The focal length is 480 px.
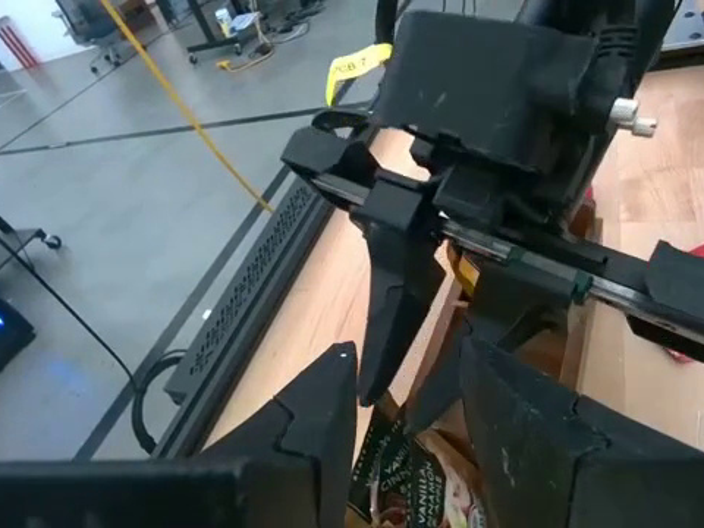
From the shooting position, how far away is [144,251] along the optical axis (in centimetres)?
221.9

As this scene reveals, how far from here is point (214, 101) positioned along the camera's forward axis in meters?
3.36

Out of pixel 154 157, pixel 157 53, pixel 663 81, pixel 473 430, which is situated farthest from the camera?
pixel 157 53

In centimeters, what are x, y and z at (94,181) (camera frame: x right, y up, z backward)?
(-162.6, 52.3, -301.7)

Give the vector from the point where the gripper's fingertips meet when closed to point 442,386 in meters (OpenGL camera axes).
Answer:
(0.020, -0.024, -0.060)

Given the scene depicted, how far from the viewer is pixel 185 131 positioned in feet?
10.27

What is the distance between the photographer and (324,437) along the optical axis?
66 millimetres

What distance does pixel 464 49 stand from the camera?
125 mm

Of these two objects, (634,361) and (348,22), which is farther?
(348,22)

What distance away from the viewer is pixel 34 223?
111.87 inches

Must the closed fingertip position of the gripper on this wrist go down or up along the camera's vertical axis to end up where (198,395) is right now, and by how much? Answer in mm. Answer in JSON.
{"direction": "down", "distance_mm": 73}

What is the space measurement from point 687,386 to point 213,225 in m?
2.11

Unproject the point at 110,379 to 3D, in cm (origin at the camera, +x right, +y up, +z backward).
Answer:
(-84.6, -40.4, -166.7)

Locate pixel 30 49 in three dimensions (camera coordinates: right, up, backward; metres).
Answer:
(-3.701, 2.471, -5.490)

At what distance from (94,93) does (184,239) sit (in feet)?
11.01

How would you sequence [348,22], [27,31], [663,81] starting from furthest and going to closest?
[27,31] > [348,22] > [663,81]

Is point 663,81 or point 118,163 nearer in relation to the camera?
point 663,81

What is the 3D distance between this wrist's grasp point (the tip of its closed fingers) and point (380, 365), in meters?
0.08

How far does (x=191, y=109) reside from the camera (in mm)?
3394

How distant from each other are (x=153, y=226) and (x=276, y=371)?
221.8cm

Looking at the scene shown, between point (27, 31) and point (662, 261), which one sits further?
point (27, 31)

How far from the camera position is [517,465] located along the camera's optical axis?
7.4cm

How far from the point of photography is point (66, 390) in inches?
66.85

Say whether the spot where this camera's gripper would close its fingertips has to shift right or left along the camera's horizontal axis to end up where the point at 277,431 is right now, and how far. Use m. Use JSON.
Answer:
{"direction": "left", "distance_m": 0.022}

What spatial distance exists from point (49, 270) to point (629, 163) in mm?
2644

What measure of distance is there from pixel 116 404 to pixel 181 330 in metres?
0.31

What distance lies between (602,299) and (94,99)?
5230 millimetres
